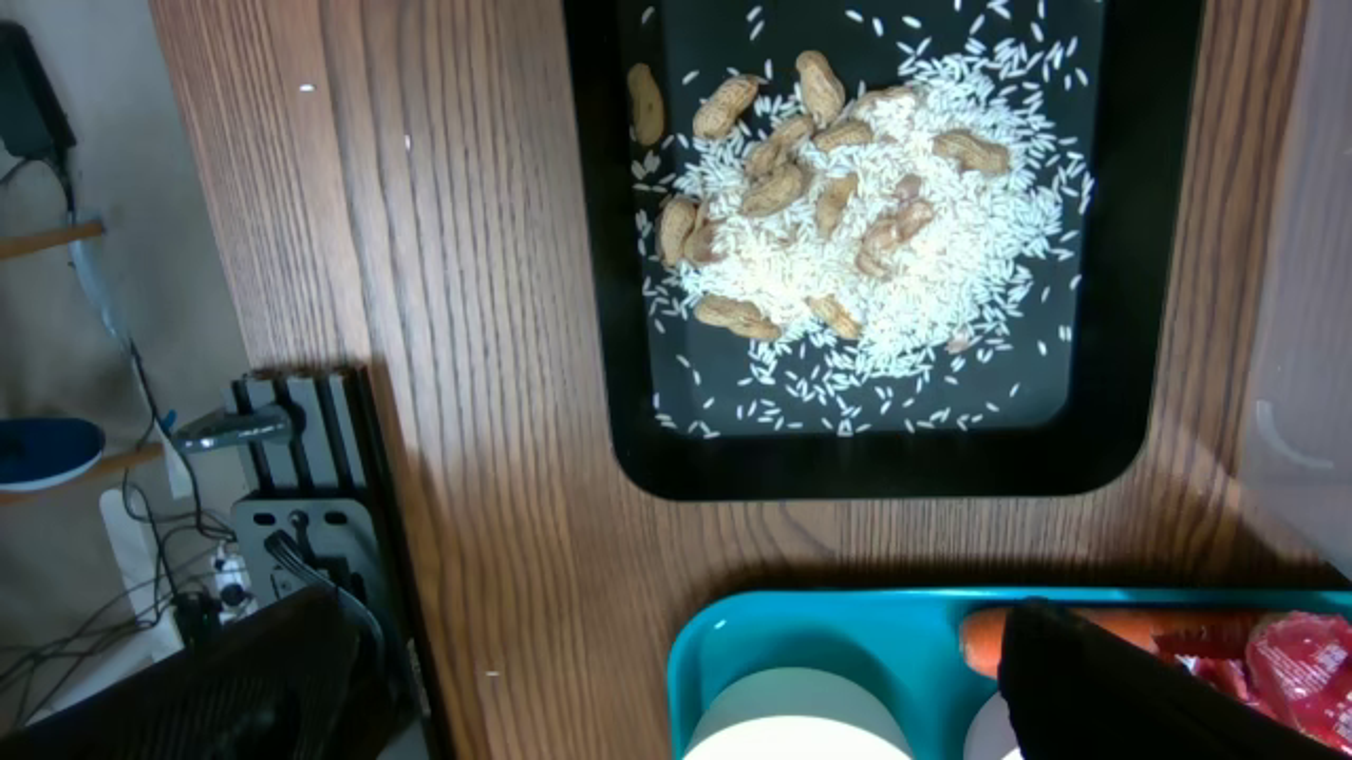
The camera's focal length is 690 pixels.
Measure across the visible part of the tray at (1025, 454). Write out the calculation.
Physical size: about 18.8 cm
Edge pixels: (592, 250), (1169, 250)
Size in the image = 1169 - 592 = 577 px
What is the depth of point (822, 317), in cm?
26.4
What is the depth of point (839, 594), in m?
0.292
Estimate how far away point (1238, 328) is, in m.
0.255
